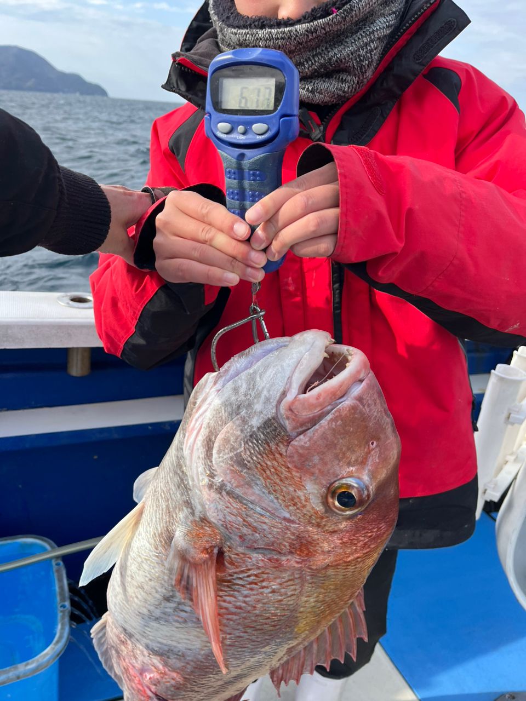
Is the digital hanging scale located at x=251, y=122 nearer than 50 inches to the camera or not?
Yes.
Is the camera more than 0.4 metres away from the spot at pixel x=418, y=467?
Yes.
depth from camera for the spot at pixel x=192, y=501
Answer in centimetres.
61.7 centimetres.
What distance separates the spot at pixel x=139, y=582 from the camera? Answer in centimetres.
68.7 centimetres.
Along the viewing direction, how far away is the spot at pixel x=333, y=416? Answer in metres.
0.563 metres.
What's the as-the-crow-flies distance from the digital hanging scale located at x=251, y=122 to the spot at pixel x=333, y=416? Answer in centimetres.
21.9 centimetres.
